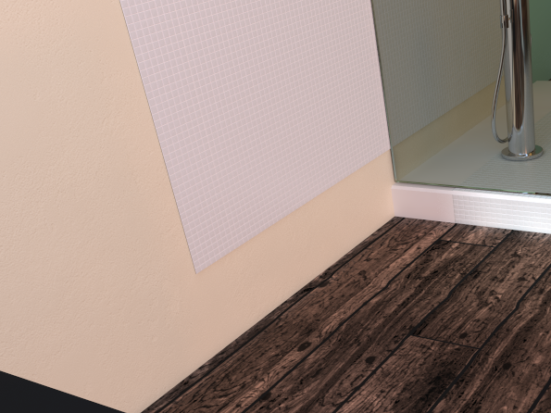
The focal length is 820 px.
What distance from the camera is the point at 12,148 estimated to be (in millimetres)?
1736

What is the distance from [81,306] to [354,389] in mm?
702

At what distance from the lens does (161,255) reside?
211 cm

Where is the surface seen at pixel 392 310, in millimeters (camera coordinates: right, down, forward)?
(344, 307, 2394)

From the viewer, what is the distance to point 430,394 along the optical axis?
1977 mm

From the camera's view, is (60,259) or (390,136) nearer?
(60,259)

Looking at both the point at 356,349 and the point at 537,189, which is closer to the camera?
the point at 356,349

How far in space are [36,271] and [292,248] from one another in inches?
36.9

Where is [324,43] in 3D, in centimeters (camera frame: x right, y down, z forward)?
(15, -50, 258)

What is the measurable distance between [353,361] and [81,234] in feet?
2.58

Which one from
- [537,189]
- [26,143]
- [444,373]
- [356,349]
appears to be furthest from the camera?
[537,189]

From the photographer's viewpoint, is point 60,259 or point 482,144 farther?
point 482,144

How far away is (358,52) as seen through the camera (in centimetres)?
274

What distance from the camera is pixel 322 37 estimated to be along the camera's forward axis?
2566mm

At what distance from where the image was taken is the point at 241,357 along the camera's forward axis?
2291 mm

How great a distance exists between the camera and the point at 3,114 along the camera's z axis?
1713 millimetres

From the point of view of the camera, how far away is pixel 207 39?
2.17 m

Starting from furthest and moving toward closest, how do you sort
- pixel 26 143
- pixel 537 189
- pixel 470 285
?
1. pixel 537 189
2. pixel 470 285
3. pixel 26 143

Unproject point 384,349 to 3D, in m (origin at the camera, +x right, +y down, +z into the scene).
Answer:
(0.30, 0.39, 2.20)

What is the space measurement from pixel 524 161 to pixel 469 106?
25 cm

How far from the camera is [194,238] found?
2193 mm

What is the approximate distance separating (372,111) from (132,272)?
116cm

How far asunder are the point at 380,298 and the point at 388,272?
0.17 m
